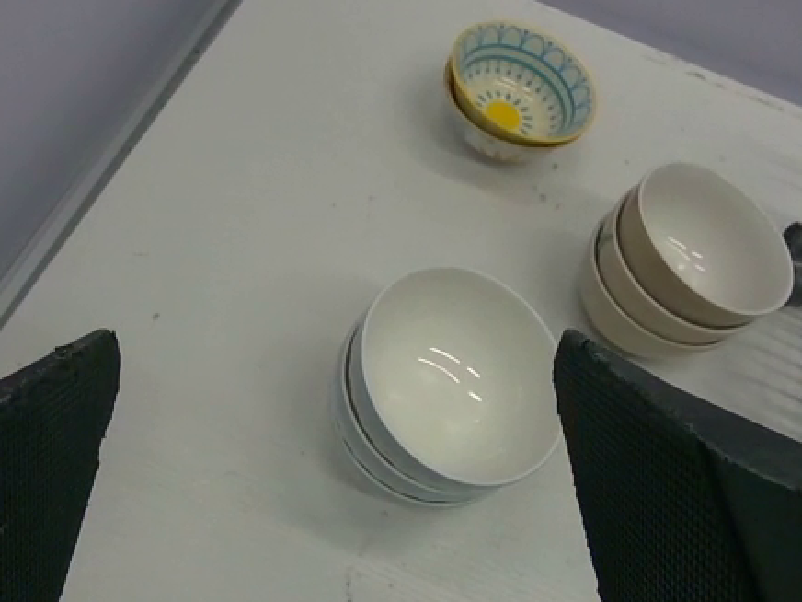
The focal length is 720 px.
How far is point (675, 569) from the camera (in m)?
0.093
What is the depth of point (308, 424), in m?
0.454
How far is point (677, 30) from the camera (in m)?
0.699
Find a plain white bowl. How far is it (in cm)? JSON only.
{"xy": [620, 280], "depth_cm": 45.8}
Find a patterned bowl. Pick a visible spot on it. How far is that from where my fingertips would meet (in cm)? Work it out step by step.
Where the fingertips would meet: at (329, 382), depth: about 14.8 cm
Patterned bowl: at (523, 83), depth: about 59.7 cm
Forward = object depth - fingertip depth = 59.7 - 14.8 = 44.9 cm
Right of the fingertips: about 13.7 cm
Down from the fingertips: about -17.4 cm
Distance = sqrt(forward^2 + right^2 + down^2) = sqrt(44.9^2 + 13.7^2 + (-17.4)^2) = 50.1 cm
